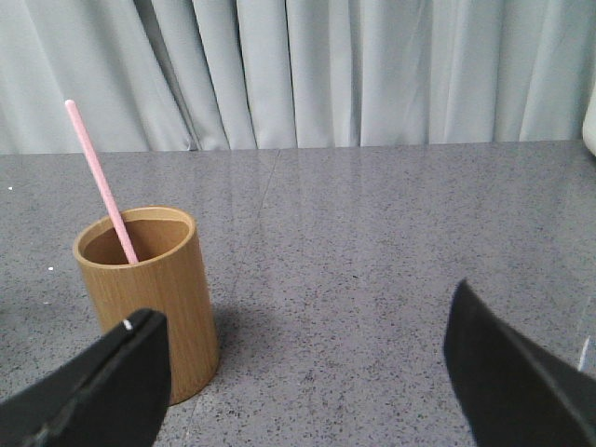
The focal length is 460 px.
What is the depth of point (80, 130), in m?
0.336
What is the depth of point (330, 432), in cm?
32.2
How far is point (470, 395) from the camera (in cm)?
10.1
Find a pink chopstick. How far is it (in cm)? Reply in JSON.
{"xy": [101, 181], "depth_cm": 34.2}
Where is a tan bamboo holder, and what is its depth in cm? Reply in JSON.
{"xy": [153, 293], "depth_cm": 30.0}
